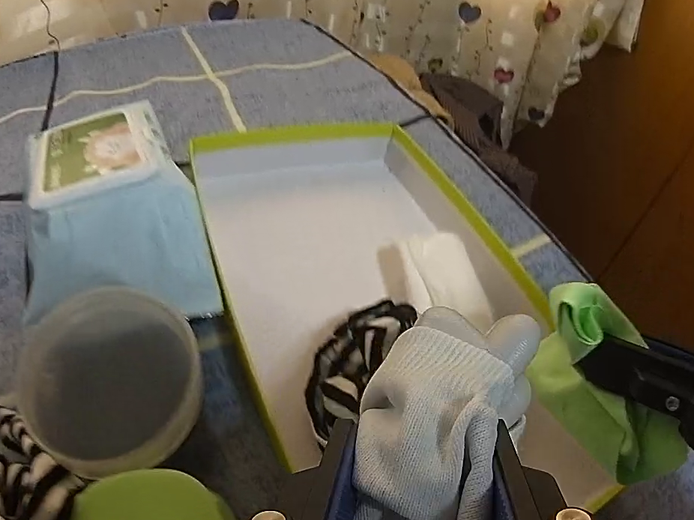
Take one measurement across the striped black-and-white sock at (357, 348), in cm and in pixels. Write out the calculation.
Real span ≈ 6.5 cm
Edge pixels: (311, 424), (389, 299)
Apparent span = √((389 − 311)² + (424 − 299)²) = 147 px
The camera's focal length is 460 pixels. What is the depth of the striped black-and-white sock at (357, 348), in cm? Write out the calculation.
Depth = focal length × real span / apparent span = 460 × 6.5 / 147 = 20.3 cm
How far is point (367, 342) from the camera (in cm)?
19.6
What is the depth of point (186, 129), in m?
0.307
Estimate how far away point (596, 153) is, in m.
0.938
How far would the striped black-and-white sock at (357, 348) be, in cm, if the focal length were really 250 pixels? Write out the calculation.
Depth = focal length × real span / apparent span = 250 × 6.5 / 147 = 11.1 cm
